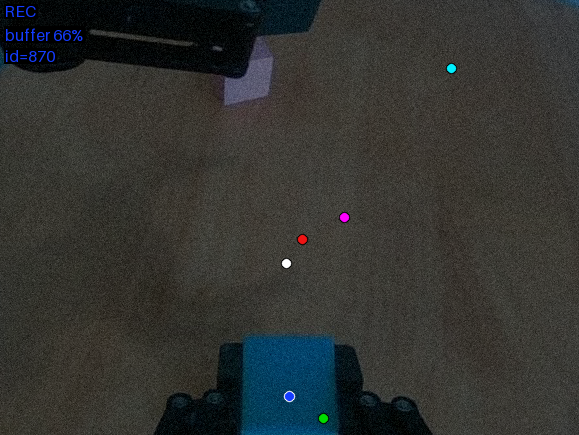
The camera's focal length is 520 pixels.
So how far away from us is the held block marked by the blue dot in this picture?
0.155 m
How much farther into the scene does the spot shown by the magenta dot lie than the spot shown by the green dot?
0.131 m
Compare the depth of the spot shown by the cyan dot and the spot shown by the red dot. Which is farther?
The spot shown by the cyan dot
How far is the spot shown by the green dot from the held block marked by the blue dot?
0.012 m
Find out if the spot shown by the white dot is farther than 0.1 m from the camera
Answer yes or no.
Yes
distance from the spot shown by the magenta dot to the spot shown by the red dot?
0.029 m
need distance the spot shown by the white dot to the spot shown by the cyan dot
0.204 m
